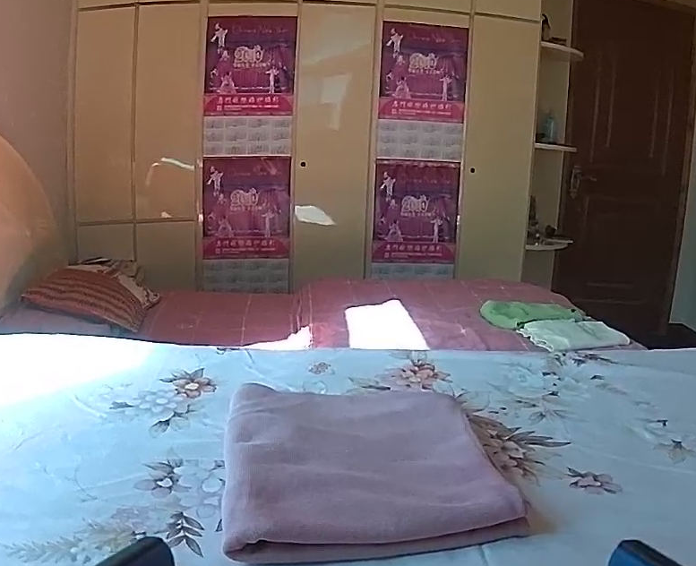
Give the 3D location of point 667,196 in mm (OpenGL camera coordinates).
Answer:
(1848, 559, -3585)

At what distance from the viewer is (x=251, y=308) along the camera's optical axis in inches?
89.65

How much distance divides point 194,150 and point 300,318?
1121 millimetres

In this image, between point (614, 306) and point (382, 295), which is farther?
point (614, 306)

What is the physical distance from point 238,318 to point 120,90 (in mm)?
1261

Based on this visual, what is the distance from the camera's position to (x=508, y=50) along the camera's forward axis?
9.411 feet

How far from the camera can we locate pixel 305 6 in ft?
8.938

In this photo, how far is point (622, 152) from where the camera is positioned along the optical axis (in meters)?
3.490

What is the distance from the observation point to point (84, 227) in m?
2.808

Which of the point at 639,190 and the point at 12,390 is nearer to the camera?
the point at 12,390

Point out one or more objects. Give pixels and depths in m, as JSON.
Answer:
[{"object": "pink cloth", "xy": [362, 474], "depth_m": 0.554}, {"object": "pink cover", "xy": [322, 317], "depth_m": 2.042}, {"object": "cream wardrobe", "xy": [322, 120], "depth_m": 2.862}, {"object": "floral bedsheet", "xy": [680, 433], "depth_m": 0.692}, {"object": "striped pillow", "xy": [93, 296], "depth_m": 2.003}]

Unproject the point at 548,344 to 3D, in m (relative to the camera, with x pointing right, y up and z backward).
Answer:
(0.553, -0.162, -1.784)

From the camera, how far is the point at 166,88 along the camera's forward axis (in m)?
2.736

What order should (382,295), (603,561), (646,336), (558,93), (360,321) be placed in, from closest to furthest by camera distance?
(603,561), (360,321), (382,295), (558,93), (646,336)

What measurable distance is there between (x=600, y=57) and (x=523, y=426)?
320.3 centimetres

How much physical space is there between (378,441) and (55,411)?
15.01 inches

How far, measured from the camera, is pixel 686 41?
336.4cm

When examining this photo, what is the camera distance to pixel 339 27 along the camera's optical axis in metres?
2.767
